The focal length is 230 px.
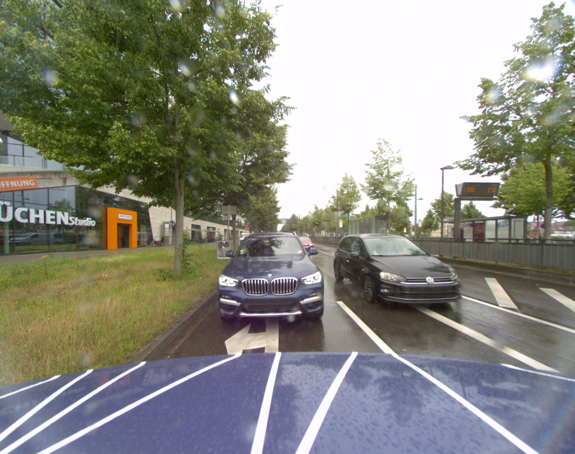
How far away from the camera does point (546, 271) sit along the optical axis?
23.0 feet

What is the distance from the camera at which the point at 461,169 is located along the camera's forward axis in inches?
379

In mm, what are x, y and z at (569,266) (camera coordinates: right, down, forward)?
(7782, 1106, 6520)

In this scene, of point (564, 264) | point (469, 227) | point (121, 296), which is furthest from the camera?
point (469, 227)

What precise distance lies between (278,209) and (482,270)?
29373mm

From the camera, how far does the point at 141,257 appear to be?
13103 millimetres

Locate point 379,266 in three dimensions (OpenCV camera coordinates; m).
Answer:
(2.19, 0.97, 5.47)

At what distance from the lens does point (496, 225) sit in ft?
72.0

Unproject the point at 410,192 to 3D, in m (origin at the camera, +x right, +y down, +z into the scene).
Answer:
(8.56, -2.37, 16.36)

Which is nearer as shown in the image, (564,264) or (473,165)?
(564,264)

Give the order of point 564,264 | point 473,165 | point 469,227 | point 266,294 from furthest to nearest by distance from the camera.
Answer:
1. point 469,227
2. point 473,165
3. point 564,264
4. point 266,294

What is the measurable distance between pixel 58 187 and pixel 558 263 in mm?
26785

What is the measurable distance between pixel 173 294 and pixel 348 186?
2418cm

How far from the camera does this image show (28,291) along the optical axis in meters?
5.25

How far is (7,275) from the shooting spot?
24.4ft

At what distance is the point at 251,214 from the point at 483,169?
2871 cm

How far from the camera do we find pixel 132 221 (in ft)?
78.0

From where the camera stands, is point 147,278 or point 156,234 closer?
point 147,278

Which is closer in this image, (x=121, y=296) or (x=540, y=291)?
(x=121, y=296)

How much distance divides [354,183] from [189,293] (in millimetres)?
24383

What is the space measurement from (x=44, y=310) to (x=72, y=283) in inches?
112

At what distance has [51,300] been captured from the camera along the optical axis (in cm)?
478

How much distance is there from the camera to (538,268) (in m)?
7.26
